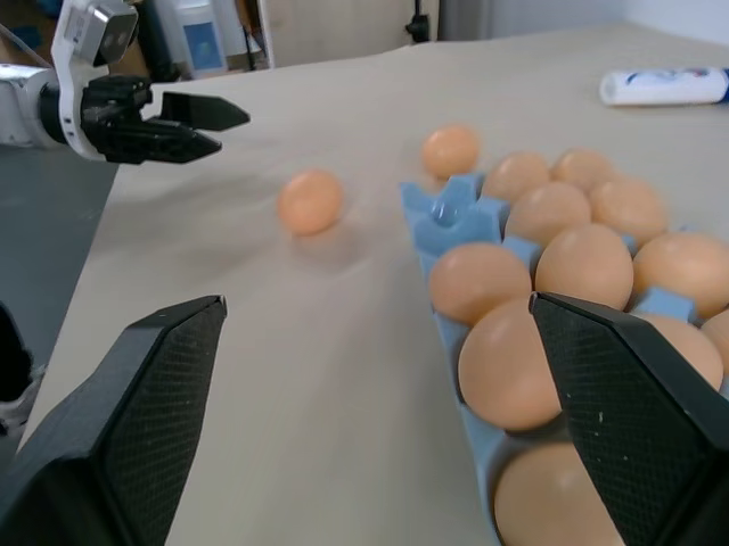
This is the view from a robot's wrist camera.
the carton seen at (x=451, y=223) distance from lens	285 millimeters
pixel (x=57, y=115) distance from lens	323 millimeters
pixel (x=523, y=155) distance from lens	283 millimeters
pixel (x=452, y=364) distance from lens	178 millimeters
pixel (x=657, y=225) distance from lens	234 millimeters
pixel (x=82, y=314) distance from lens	265 millimeters
